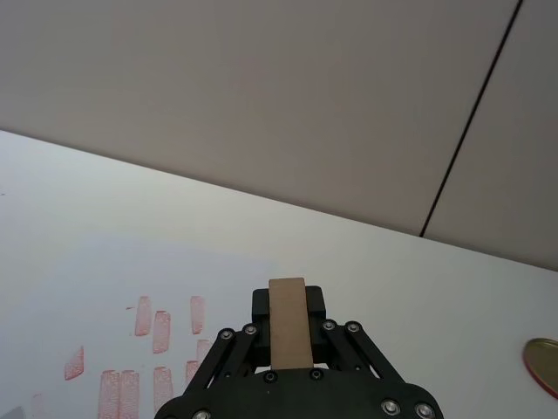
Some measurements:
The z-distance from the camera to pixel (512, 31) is 320 millimetres.
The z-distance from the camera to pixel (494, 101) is 353 millimetres.
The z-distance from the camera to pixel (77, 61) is 444 millimetres.
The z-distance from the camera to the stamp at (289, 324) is 146 millimetres.
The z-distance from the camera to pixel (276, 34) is 369 millimetres.
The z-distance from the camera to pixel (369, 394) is 100 millimetres.
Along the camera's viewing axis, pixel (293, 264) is 387 millimetres out.
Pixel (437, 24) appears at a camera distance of 331 millimetres.
